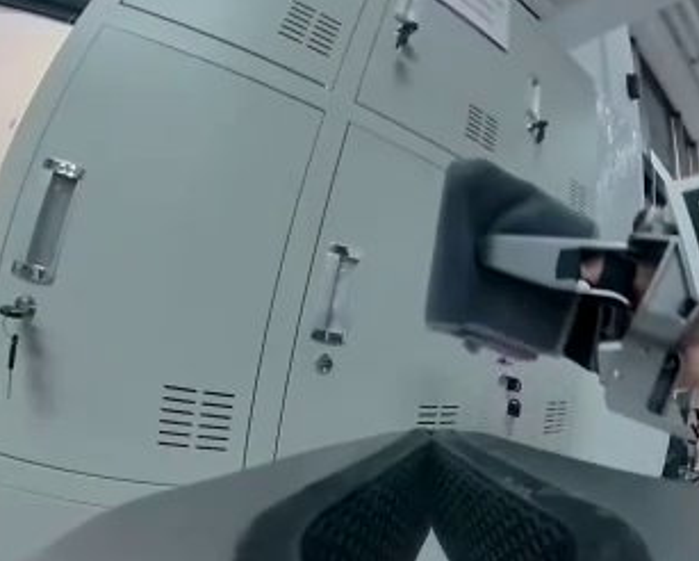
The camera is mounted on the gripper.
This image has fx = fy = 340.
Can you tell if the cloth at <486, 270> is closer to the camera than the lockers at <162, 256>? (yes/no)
yes
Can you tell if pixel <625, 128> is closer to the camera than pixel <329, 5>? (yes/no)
no
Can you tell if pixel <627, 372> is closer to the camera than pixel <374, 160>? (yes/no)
yes
